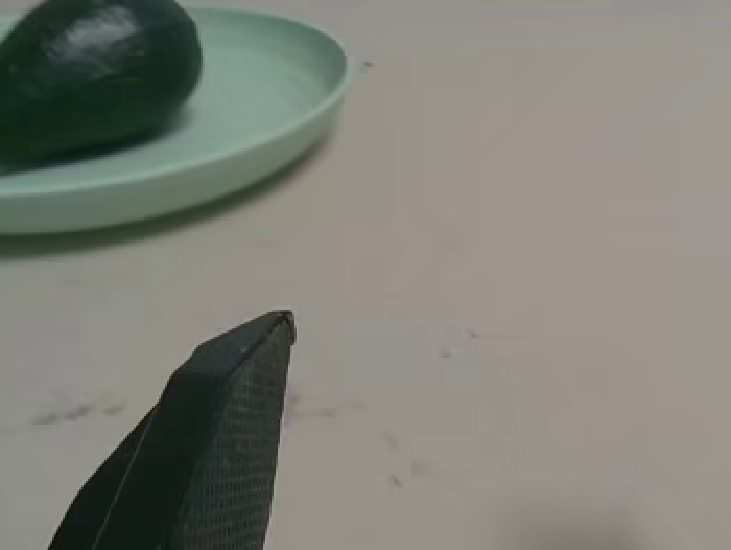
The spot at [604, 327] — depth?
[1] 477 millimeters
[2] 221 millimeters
2
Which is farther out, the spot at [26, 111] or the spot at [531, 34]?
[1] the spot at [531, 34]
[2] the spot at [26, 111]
1
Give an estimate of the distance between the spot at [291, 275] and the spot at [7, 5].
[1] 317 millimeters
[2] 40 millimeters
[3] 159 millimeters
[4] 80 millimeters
1
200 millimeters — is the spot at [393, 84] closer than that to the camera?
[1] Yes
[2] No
2
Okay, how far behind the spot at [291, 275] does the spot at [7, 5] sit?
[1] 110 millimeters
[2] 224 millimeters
2
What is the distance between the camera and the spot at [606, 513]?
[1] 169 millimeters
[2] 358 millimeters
1
